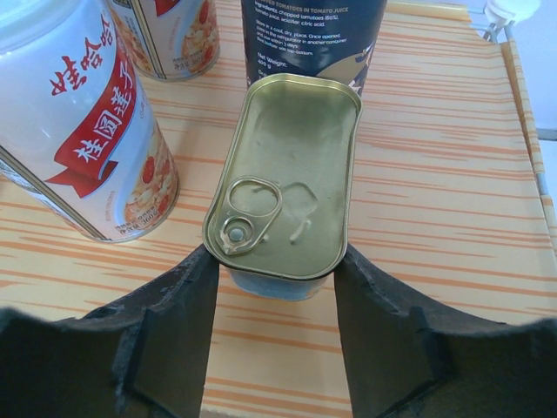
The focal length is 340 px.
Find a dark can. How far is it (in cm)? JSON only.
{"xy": [324, 39], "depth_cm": 15.1}
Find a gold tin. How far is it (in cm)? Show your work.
Position in the image: (275, 225)
Opposite edges: (221, 177), (349, 196)
Size in pixels = sqrt((349 - 221)^2 + (196 - 177)^2) = 129 px
Actual size ≈ 5.1 cm
Depth = focal length * actual size / size in pixels = 340 * 5.1 / 129 = 13.4 cm
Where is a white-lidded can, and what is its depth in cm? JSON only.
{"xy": [83, 147], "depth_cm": 11.8}
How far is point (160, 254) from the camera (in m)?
0.176
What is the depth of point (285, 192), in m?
0.132
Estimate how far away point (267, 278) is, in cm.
12.3
